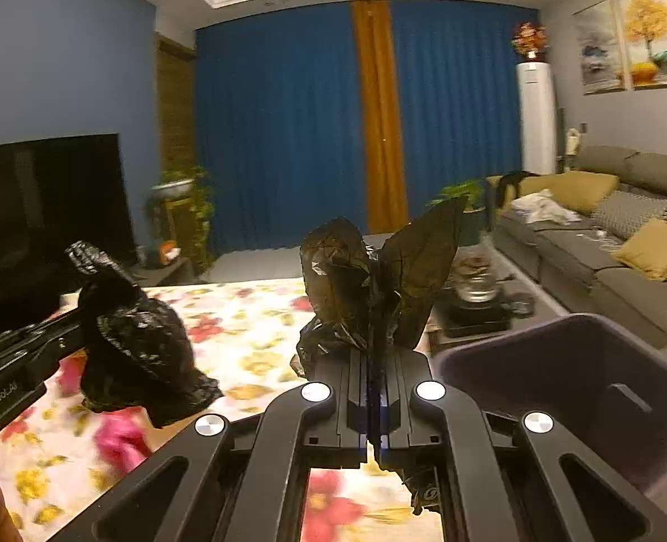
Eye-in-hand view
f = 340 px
**Question:** From where the camera sits, does point (432, 49) lie nearer than the grey sofa at (660, 301)?
**Answer:** no

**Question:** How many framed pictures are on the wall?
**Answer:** Two framed pictures are visible on the wall.

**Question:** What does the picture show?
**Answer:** A gripper holds a piece of black plastic over a floral-covered table beside a bin, in a living room with blue curtains and a grey sofa.

**Question:** Report the depth value at the purple bin at (584, 378). I need it in feet. Number only.
**Answer:** 1.1

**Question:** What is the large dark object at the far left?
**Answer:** It is a flat-screen television.

